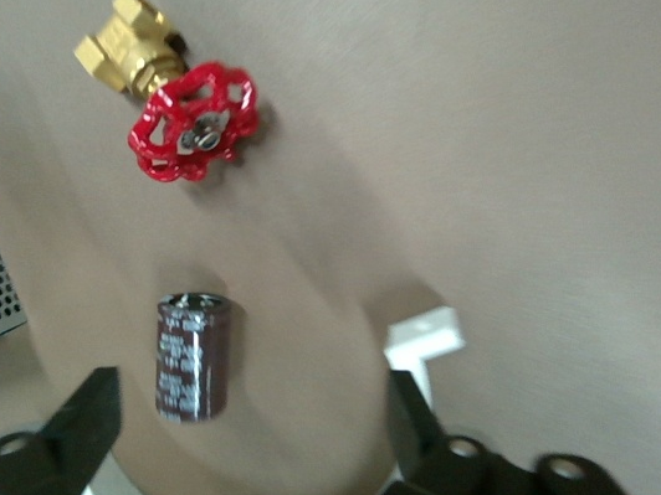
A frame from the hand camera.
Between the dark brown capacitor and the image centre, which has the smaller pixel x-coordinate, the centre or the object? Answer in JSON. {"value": "the object"}
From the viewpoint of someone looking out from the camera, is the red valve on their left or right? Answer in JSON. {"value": "left"}
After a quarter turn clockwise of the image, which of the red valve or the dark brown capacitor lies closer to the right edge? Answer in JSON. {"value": "the red valve"}
